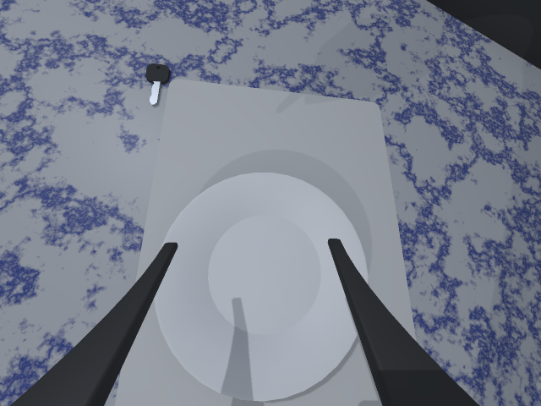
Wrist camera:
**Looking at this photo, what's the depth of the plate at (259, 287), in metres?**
The plate at (259, 287) sits about 0.19 m away.

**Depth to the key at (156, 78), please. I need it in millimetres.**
Close to 239 mm.

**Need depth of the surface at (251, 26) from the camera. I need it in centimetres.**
The surface at (251, 26) sits about 28 cm away.

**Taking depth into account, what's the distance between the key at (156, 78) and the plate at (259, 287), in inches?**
It's about 10 in.

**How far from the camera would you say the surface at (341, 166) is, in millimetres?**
Its depth is about 246 mm.

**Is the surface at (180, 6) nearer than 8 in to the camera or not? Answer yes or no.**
no

